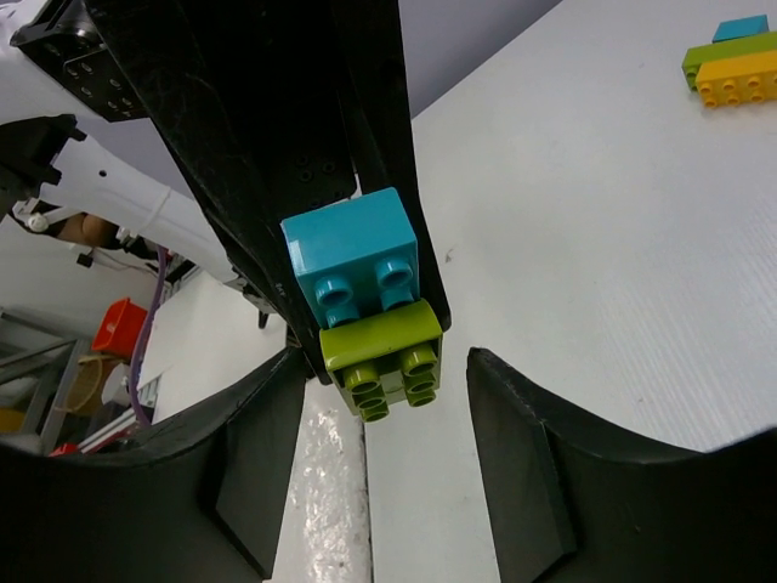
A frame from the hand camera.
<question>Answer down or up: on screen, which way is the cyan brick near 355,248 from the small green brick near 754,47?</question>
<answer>Down.</answer>
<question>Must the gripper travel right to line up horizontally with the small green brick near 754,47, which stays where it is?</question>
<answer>Yes.</answer>
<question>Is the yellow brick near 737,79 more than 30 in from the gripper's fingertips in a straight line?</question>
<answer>No.</answer>
